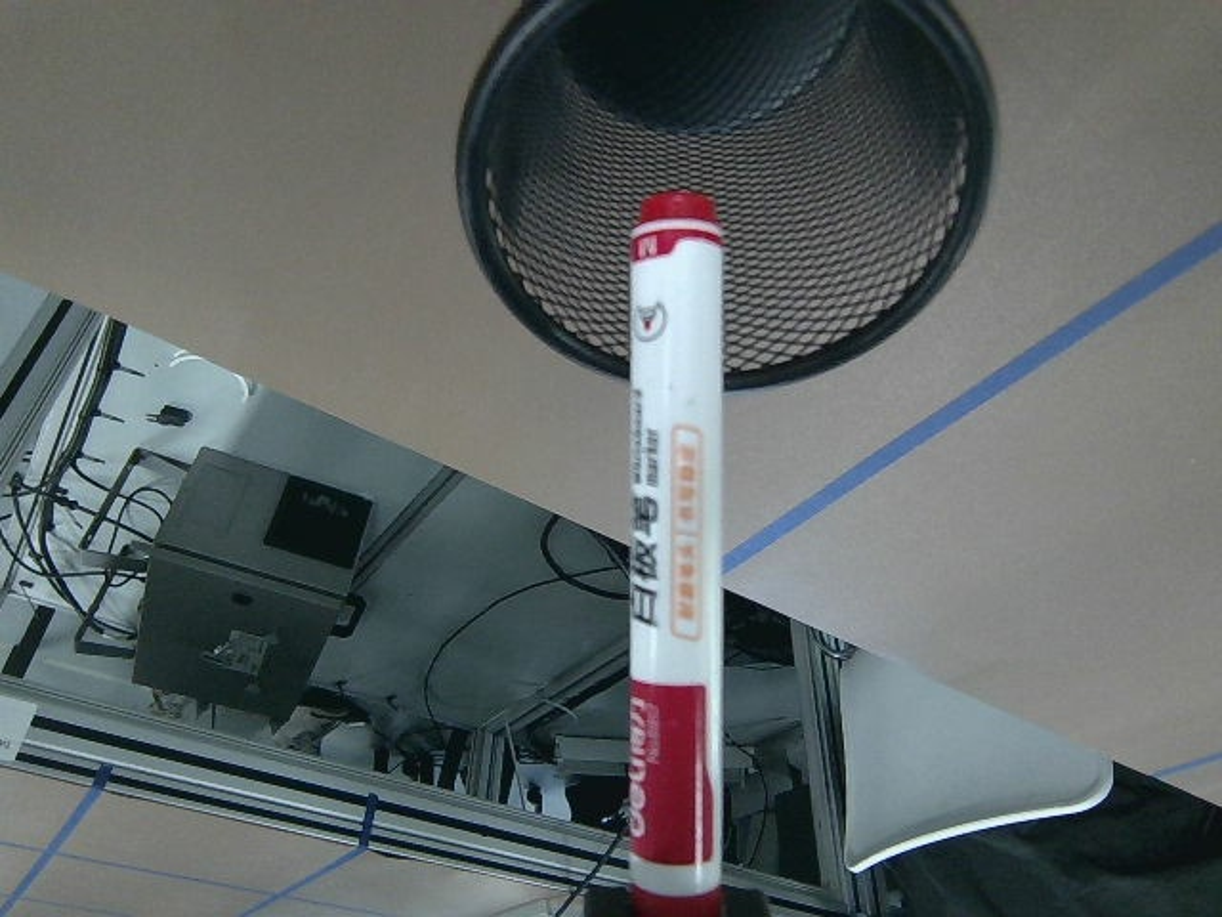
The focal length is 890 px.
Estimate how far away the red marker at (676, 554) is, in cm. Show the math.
Actual size: about 1.3 cm
Endpoints: (631, 554), (718, 554)
Apparent size = 718 - 631 = 87 px
Depth = focal length * actual size / apparent size = 890 * 1.3 / 87 = 13.3 cm
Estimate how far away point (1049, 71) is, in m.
0.240
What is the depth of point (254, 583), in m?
1.417
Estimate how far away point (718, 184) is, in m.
0.233
